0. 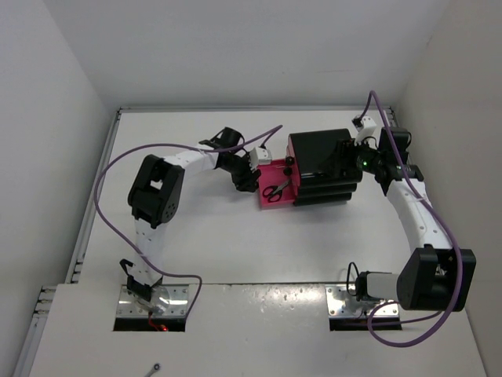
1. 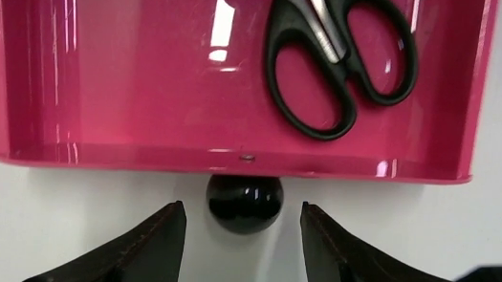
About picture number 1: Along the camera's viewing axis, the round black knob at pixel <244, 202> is 141 mm out.
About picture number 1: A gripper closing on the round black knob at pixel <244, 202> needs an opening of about 29 mm.
